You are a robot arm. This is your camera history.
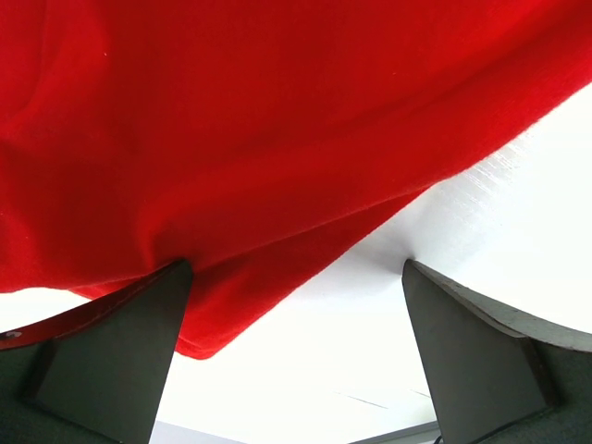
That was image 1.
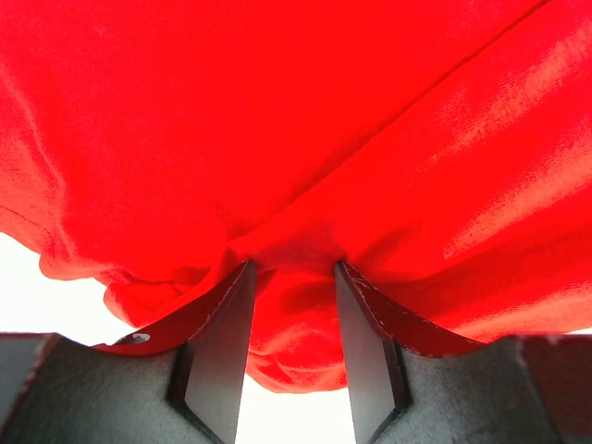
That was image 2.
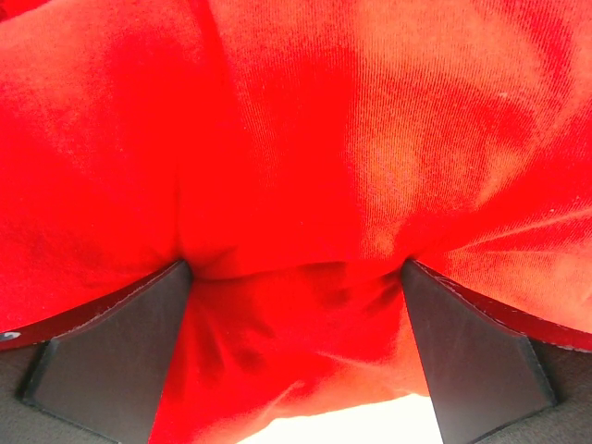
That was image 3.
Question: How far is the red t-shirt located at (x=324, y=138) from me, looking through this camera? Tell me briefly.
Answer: Its depth is about 12.5 centimeters.

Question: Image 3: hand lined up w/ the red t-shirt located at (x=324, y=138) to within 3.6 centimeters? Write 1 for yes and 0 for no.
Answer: 0

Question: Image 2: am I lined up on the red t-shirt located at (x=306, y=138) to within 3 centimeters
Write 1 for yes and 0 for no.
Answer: 0

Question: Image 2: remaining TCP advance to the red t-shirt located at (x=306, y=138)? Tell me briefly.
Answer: It's 1.4 centimeters.

